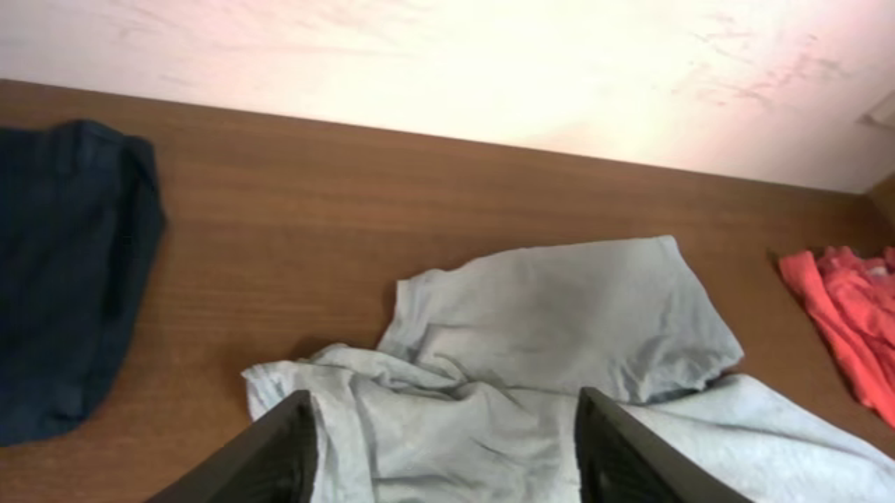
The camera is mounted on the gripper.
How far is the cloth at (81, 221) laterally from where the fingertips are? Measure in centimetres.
25.4 cm left
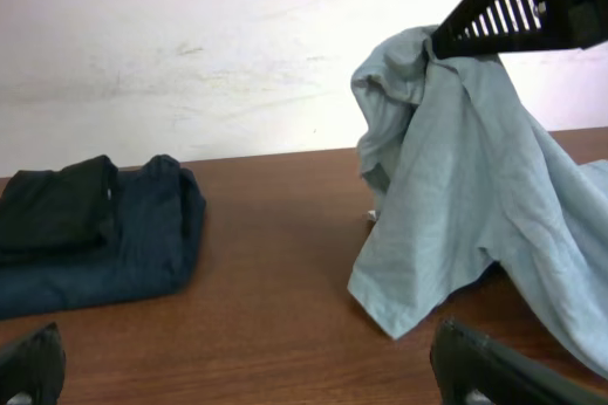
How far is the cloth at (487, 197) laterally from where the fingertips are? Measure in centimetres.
15.8 cm right
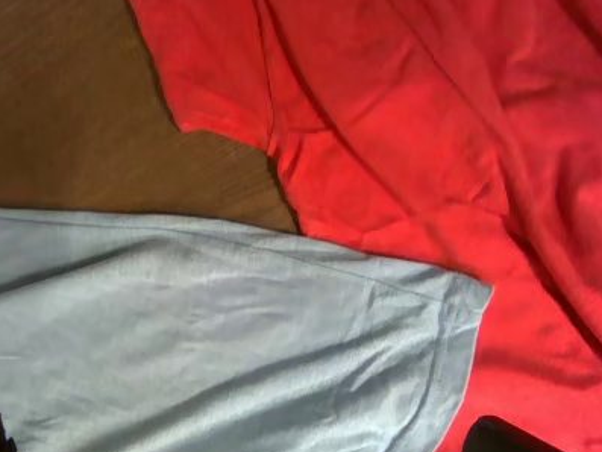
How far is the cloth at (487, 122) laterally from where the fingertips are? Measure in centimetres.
14.5 cm right
